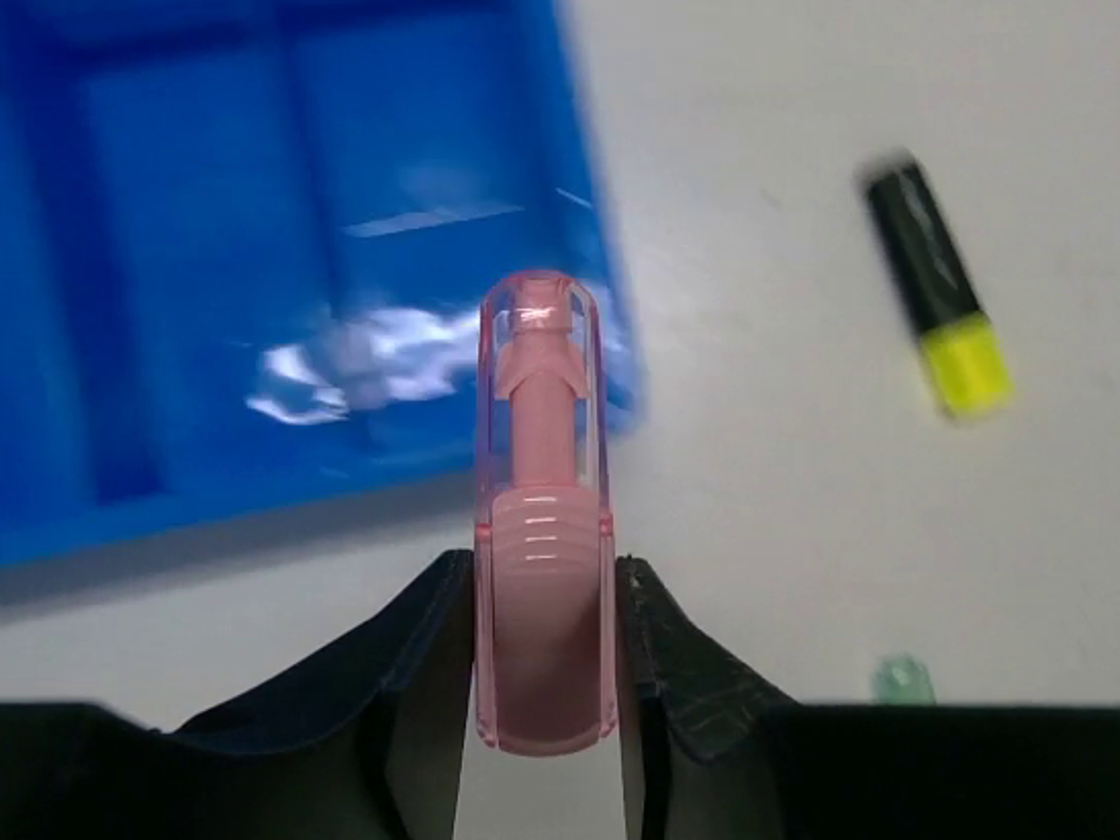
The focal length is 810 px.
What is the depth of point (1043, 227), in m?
0.339
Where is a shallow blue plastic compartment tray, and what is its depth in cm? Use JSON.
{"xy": [182, 209], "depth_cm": 30.7}
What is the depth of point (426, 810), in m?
0.092
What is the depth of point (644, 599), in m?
0.116
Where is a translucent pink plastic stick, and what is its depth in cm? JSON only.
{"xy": [544, 497], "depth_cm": 13.7}
